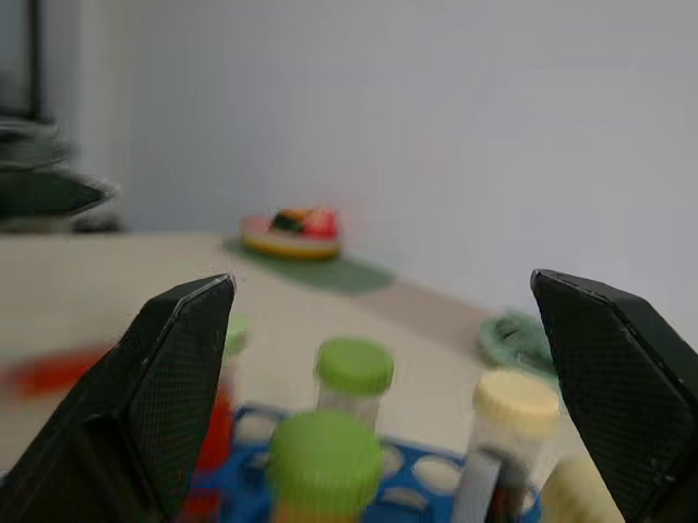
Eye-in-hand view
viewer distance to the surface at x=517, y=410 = 168 mm
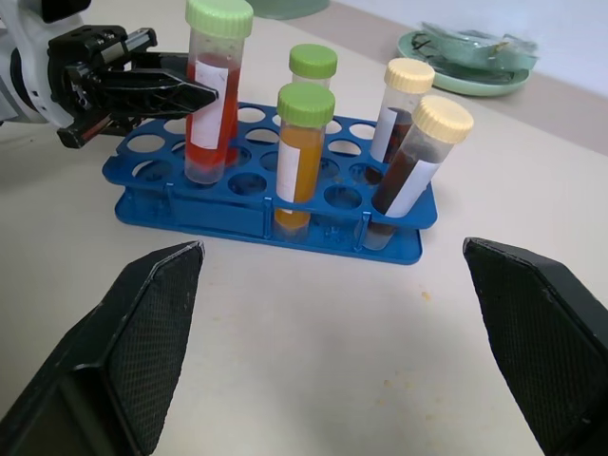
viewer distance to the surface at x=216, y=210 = 267 mm
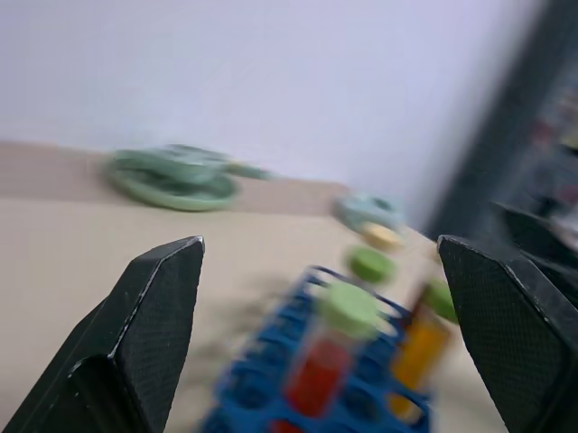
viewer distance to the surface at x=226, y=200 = 533 mm
